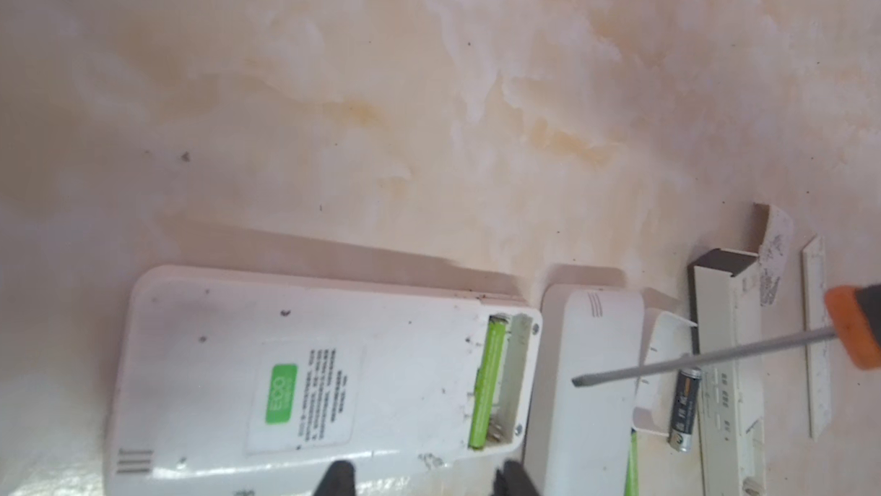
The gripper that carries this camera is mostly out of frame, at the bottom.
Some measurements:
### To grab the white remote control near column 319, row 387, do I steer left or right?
left

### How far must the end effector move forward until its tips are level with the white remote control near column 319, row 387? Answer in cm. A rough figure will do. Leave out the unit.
4

